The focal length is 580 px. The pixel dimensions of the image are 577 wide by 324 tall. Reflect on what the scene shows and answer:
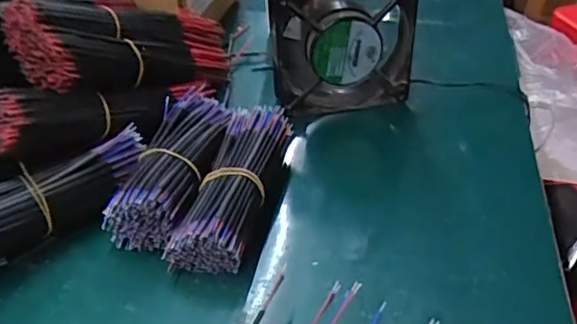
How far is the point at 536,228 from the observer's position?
0.412 m

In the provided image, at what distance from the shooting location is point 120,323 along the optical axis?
358 mm

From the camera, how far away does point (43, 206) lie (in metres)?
0.389

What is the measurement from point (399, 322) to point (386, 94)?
0.799 ft

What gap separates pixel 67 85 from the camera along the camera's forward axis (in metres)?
0.416

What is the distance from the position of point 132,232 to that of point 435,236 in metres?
0.211

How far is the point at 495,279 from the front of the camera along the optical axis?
37.5 centimetres

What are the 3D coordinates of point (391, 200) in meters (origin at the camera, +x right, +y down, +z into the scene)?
(0.079, 0.030, 0.444)

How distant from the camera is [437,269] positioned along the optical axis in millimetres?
385

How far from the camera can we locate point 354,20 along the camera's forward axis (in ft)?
1.557

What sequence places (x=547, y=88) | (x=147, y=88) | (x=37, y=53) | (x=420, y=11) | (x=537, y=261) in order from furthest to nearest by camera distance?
(x=547, y=88), (x=420, y=11), (x=147, y=88), (x=37, y=53), (x=537, y=261)

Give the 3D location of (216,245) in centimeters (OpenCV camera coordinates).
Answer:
(-4.5, 5.2, 36.3)

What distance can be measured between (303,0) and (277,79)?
0.079m

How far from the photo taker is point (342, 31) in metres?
0.479

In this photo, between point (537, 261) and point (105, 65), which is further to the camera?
point (105, 65)

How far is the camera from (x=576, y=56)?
108.0 cm

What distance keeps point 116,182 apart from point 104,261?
6.1cm

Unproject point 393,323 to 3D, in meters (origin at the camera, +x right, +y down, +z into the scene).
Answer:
(0.063, 0.098, 0.350)

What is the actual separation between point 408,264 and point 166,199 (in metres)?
0.168

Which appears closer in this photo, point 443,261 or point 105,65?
point 443,261

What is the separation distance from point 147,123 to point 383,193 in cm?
20.0

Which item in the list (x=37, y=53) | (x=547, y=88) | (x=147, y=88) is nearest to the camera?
(x=37, y=53)

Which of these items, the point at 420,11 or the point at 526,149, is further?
the point at 420,11
